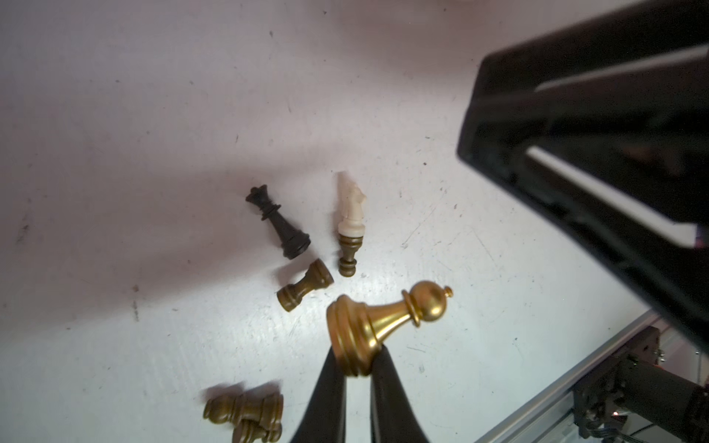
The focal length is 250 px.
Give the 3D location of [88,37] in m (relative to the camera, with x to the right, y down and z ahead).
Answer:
(-0.119, -0.075, 0.109)

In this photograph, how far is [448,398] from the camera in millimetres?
221

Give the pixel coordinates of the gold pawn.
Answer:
[383, 326]

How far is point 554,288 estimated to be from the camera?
0.882 ft

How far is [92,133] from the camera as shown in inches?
4.45

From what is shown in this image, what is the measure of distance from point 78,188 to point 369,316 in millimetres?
141

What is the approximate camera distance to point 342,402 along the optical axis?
6.9 cm

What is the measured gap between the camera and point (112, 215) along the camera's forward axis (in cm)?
11.8

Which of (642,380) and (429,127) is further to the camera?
(642,380)

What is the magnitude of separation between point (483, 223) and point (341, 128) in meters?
0.15

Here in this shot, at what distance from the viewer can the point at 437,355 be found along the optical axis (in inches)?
8.29

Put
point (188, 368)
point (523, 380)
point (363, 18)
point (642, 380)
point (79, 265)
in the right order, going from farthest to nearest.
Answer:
1. point (642, 380)
2. point (523, 380)
3. point (363, 18)
4. point (188, 368)
5. point (79, 265)

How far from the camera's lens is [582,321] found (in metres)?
0.30

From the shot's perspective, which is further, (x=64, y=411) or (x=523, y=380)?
(x=523, y=380)

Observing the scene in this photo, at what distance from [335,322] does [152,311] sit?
10.5cm

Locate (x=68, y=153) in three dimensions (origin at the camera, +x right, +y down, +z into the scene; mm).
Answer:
(-128, -27, 110)

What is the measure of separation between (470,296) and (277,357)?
0.538 ft

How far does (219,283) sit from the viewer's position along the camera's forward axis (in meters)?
0.14
